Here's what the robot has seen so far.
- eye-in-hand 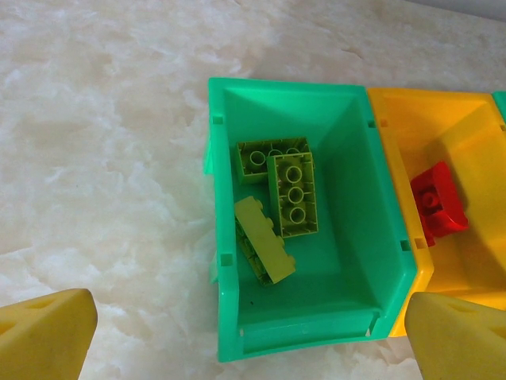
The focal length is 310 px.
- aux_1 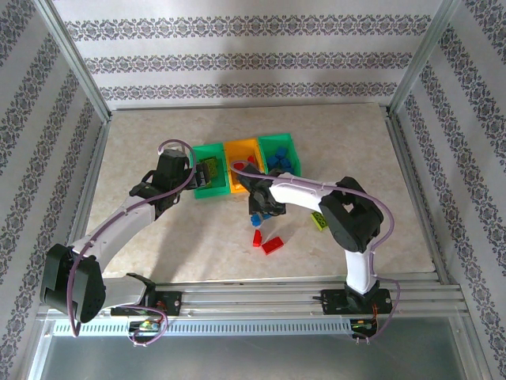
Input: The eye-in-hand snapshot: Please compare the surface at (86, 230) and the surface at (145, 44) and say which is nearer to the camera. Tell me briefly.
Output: Closer: the surface at (86, 230)
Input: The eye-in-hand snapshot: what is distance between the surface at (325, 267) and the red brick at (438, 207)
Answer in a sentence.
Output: They're about 0.117 meters apart.
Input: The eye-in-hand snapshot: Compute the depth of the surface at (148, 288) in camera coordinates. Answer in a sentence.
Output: The surface at (148, 288) sits about 0.229 meters away.
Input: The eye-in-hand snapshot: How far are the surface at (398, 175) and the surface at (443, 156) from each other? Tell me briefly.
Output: Looks like 0.131 meters.
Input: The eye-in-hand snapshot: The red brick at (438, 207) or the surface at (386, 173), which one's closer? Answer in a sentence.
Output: That would be the surface at (386, 173).
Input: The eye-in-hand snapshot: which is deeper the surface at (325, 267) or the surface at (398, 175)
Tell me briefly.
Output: Probably the surface at (325, 267).
